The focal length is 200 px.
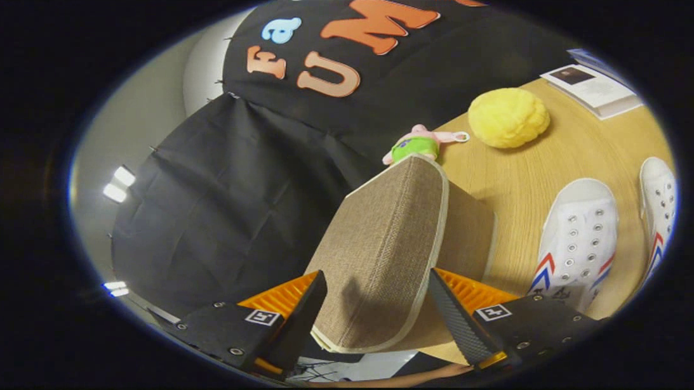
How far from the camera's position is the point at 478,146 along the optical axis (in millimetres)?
309

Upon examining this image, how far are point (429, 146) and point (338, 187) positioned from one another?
2.035ft

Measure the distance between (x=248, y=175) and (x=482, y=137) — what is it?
2.841 ft

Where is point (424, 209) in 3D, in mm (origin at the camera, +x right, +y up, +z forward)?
(60, -10, 145)

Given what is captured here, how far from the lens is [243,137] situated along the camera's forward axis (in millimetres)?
836

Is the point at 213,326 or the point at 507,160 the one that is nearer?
the point at 213,326

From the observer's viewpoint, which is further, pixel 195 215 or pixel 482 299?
pixel 195 215

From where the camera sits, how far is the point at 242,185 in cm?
79.4

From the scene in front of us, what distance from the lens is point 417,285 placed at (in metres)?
0.127

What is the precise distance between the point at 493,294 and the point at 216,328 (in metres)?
0.148

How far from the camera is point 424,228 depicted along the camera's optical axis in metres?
0.140

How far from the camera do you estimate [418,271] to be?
13.0cm

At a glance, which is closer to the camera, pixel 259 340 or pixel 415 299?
pixel 259 340

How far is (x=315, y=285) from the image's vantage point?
12.0cm

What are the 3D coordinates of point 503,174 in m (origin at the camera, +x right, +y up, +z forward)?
(0.237, 0.042, 0.224)

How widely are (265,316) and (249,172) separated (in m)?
0.860

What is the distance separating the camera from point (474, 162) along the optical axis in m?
0.302
